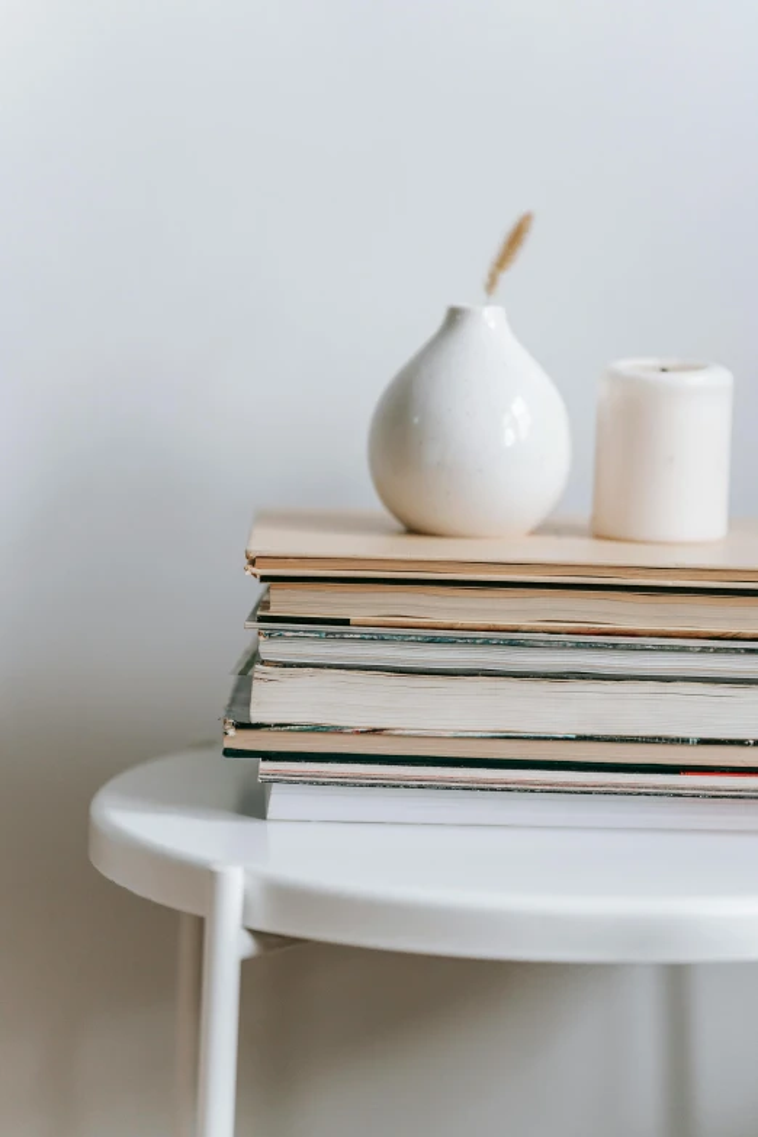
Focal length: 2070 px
The white ceramic vase @ column 471, row 433 from the dried wheat stalk @ column 508, row 251, distance (inches)? Roughly is fine. Return JSON. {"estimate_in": 4}
What's the minimum gripper opening that fits around the white ceramic vase @ column 471, row 433 (inches)? Roughly is fine. Return JSON. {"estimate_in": 4}
Say the depth of the dried wheat stalk @ column 508, row 251. Measure in inches. Roughly is fine. Return JSON. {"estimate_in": 41}
